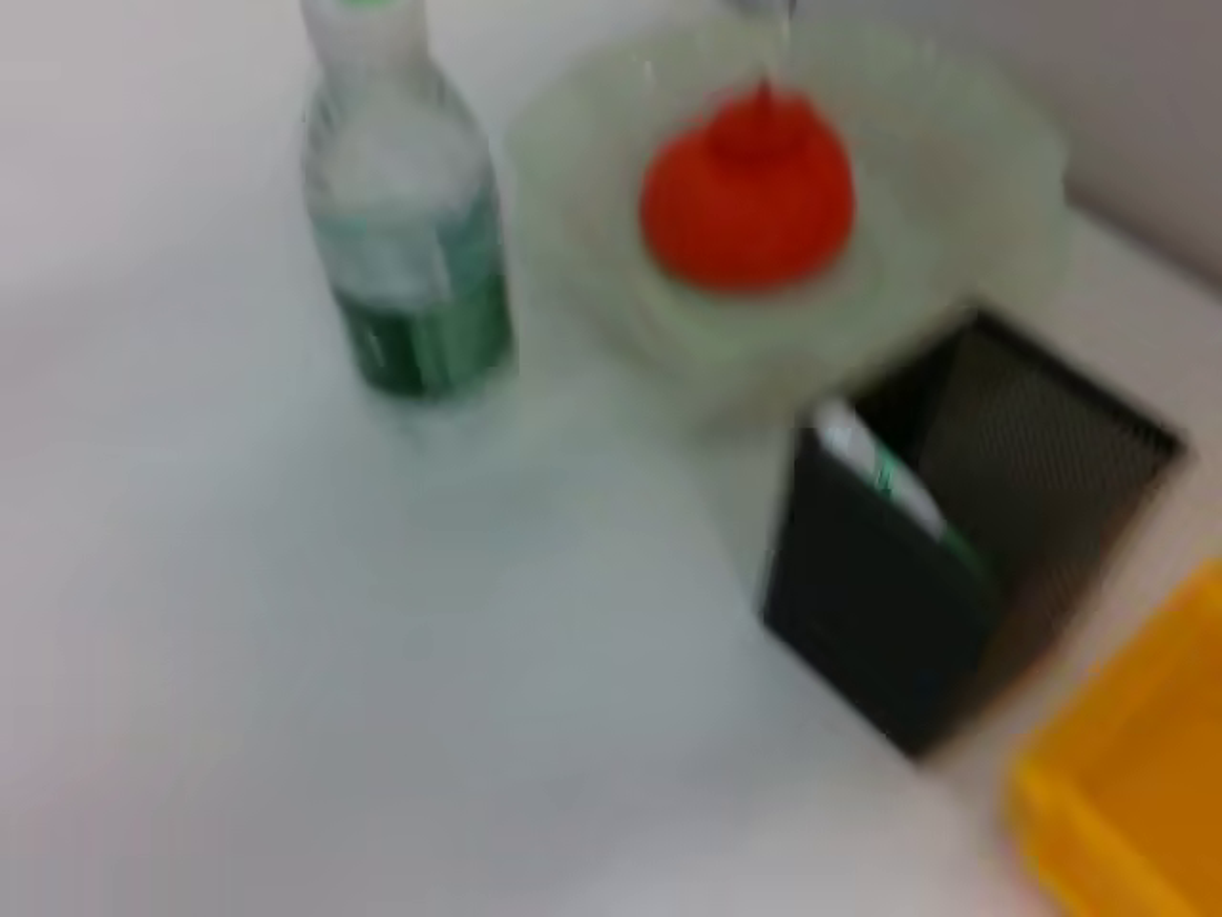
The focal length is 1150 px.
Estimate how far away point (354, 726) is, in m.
0.375
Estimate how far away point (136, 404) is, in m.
0.468
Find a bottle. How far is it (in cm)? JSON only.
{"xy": [403, 251], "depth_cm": 35.1}
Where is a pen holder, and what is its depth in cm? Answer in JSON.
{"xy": [955, 554], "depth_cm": 27.8}
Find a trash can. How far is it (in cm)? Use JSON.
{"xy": [1137, 824], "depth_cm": 34.6}
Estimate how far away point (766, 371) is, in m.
0.465
